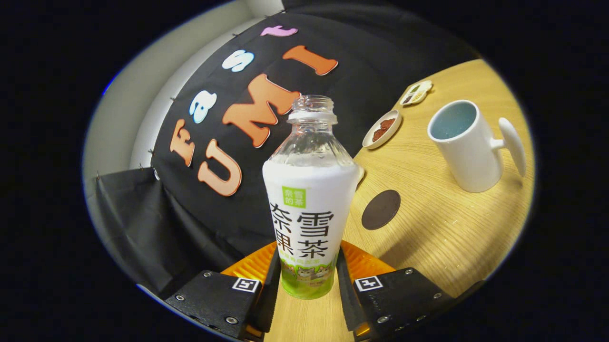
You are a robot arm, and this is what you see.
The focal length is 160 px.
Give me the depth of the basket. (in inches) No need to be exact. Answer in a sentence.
I don't see any basket in this image.

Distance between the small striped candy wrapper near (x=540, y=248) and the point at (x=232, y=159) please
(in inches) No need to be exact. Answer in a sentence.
There isn't a small striped candy wrapper in this view.

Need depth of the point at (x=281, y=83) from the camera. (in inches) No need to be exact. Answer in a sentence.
The point at (x=281, y=83) sits about 24 inches away.

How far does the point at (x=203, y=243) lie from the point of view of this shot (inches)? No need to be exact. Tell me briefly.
Looks like 28 inches.

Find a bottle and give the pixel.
(x=308, y=199)

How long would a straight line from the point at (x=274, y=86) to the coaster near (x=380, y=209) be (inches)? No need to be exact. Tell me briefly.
roughly 29 inches

